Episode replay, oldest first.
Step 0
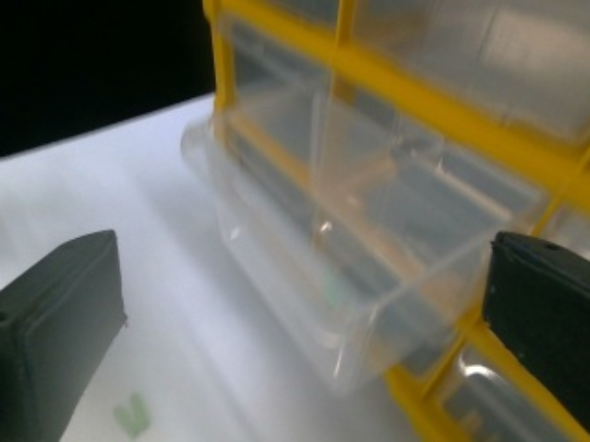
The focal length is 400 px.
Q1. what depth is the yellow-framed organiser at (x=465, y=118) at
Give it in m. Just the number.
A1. 0.159

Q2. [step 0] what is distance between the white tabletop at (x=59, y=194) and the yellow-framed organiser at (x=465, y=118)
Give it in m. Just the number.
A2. 0.428

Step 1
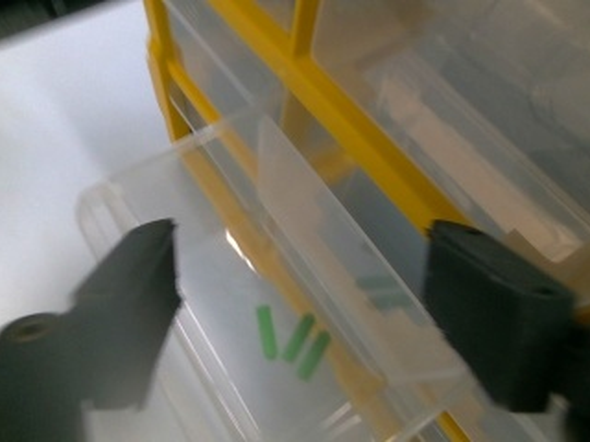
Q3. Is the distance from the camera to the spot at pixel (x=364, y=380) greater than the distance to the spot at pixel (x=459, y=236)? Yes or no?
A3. Yes.

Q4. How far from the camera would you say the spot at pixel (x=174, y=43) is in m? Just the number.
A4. 0.248

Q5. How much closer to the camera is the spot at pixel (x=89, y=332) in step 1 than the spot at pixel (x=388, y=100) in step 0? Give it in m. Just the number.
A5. 0.127

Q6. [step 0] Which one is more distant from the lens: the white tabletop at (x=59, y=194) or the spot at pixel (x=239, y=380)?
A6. white tabletop at (x=59, y=194)

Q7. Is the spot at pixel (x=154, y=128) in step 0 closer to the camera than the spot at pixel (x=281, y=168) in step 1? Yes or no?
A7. No.

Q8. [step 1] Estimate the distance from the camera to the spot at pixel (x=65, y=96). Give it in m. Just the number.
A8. 0.388

